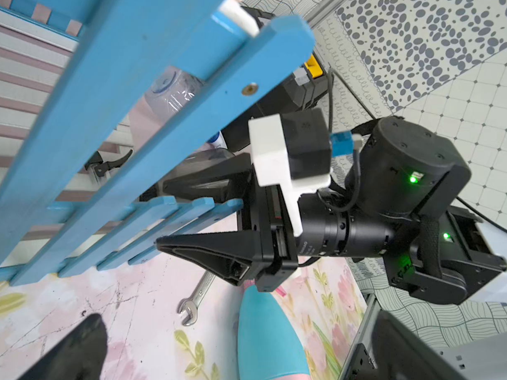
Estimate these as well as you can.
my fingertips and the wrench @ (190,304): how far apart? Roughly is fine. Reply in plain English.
approx 29 cm

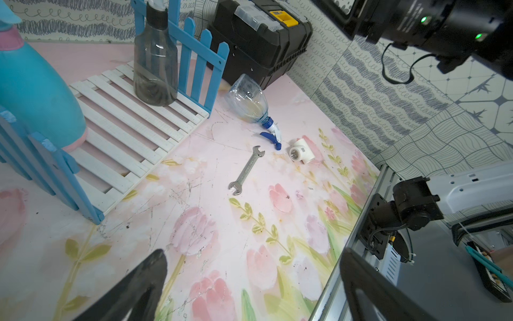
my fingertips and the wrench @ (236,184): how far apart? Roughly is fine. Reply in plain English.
approx 28 cm

